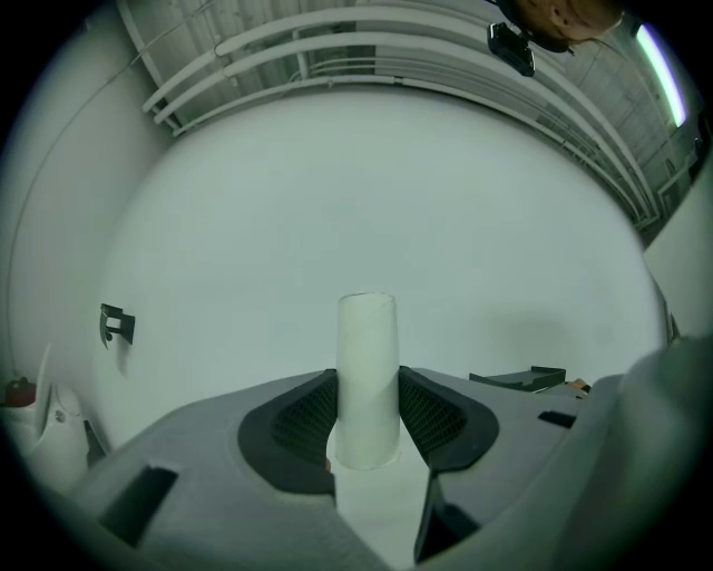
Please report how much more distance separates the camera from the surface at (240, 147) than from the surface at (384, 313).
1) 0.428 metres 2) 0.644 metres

1

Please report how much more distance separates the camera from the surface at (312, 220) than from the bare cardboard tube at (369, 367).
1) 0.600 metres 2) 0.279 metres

2

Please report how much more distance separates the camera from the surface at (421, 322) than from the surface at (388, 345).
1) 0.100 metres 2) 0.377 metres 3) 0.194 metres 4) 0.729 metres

3

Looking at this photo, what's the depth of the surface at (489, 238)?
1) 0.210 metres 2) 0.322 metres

2

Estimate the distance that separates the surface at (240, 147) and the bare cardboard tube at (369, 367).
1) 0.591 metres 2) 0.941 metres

2

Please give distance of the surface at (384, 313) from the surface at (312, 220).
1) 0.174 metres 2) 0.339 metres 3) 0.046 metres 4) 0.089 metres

2

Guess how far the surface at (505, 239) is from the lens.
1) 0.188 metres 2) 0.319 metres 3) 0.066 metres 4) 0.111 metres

2

